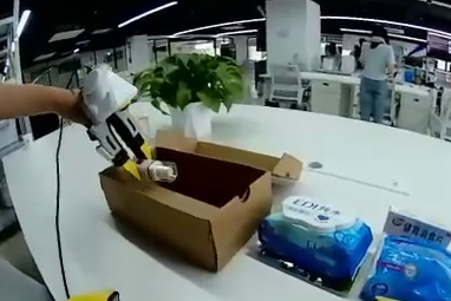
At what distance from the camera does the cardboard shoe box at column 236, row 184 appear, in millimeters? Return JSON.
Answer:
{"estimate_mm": 440}
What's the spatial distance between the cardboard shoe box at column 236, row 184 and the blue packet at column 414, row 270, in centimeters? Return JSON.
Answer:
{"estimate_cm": 31.6}
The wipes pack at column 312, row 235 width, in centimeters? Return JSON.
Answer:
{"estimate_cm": 9.2}
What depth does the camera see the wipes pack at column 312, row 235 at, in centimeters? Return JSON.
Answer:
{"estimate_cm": 30.4}
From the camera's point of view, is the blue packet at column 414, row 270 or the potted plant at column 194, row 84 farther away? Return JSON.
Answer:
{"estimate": "potted plant"}
